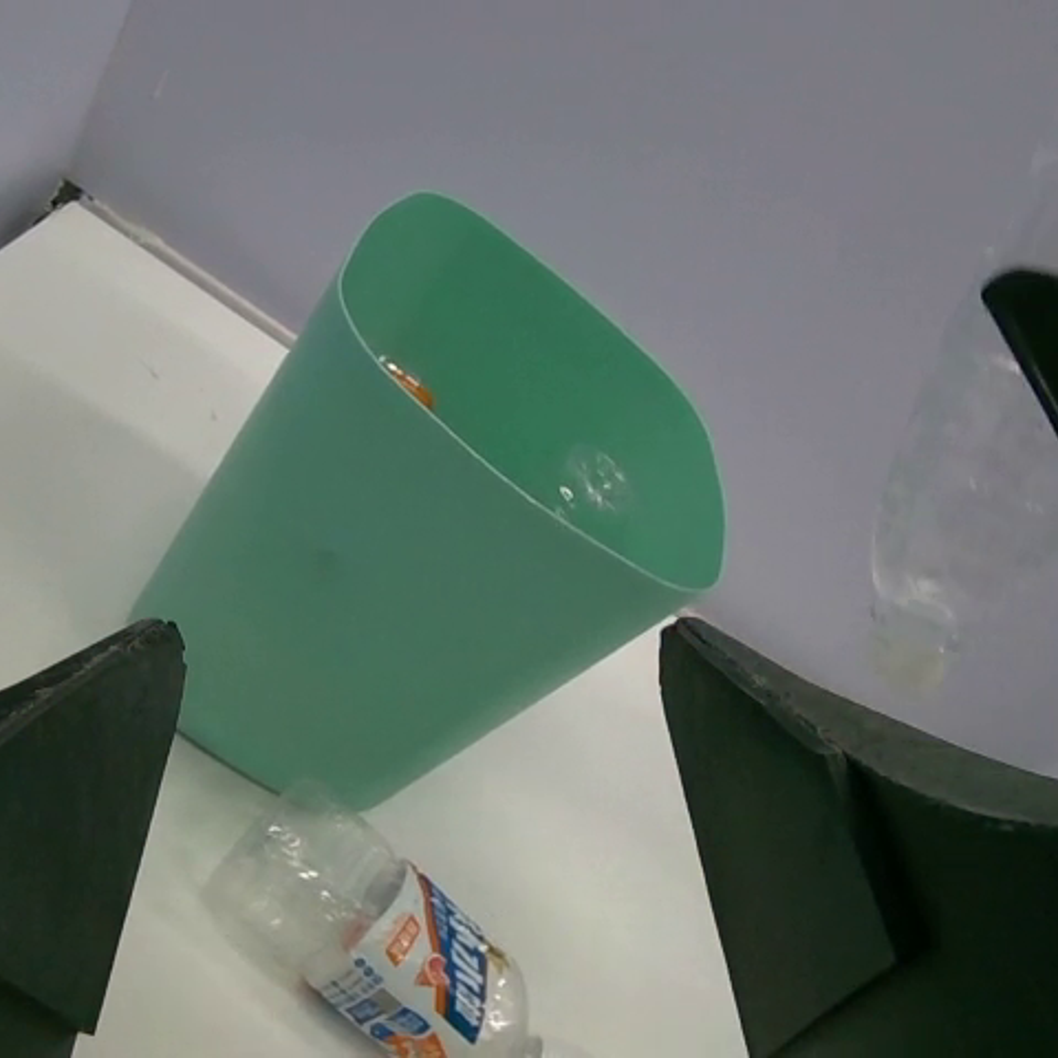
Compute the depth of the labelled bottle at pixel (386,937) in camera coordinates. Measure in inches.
The depth is 15.4 inches.
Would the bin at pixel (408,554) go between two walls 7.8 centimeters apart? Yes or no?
no
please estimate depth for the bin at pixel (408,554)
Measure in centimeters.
Looks like 33.4 centimeters.
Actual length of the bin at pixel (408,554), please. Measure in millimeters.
303 millimeters.
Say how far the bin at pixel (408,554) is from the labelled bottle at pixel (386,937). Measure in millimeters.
I'd say 186 millimeters.
